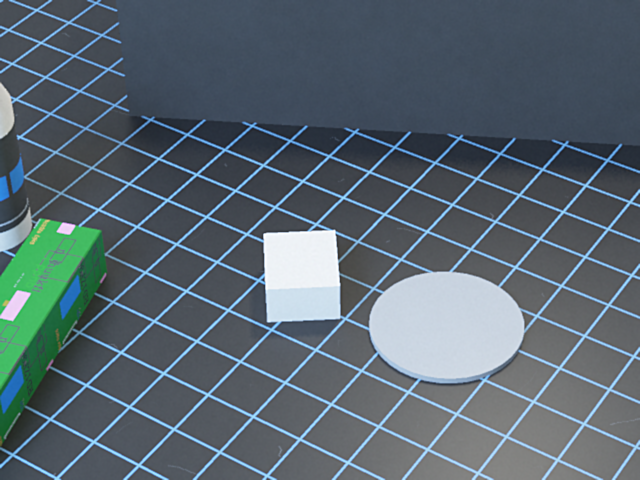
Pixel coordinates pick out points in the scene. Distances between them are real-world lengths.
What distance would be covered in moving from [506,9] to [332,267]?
0.22m

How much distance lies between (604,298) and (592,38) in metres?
0.19

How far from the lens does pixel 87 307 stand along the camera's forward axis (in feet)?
3.51

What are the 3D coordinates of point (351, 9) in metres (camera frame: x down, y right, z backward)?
(-0.157, 0.021, -1.142)

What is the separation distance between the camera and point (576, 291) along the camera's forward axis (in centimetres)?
107.3

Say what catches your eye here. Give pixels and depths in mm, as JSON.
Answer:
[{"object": "block", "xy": [301, 276], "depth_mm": 1047}]

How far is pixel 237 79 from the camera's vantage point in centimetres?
119.2

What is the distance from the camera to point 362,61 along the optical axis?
3.835 feet

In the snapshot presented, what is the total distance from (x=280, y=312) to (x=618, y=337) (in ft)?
0.69

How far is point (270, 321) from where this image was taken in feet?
3.47

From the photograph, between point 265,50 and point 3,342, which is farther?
point 265,50

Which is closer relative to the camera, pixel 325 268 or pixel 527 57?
pixel 325 268

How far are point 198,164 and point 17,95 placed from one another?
16.4 cm

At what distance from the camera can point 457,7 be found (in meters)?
1.13

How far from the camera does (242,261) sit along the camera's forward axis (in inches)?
43.34

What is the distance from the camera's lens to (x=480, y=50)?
1151mm

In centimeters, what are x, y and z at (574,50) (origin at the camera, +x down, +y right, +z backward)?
(-12.9, 17.3, -114.2)

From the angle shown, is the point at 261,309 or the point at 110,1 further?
the point at 110,1
